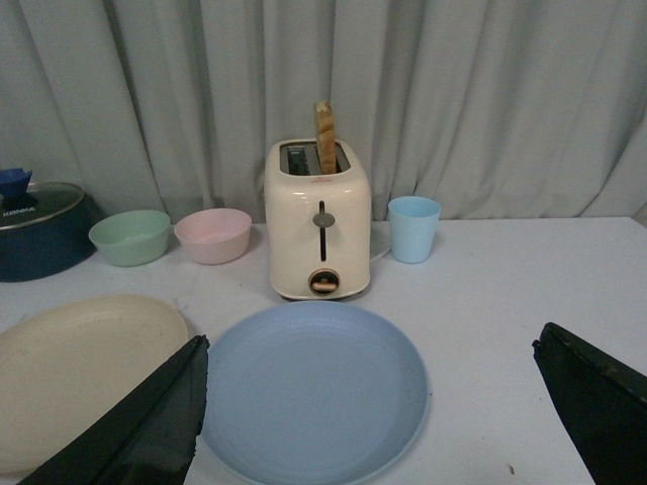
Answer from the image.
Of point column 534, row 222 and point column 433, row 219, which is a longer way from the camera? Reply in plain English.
The more distant is point column 534, row 222.
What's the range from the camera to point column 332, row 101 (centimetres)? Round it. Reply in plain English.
Close to 58 centimeters.
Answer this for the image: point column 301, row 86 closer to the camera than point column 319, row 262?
no
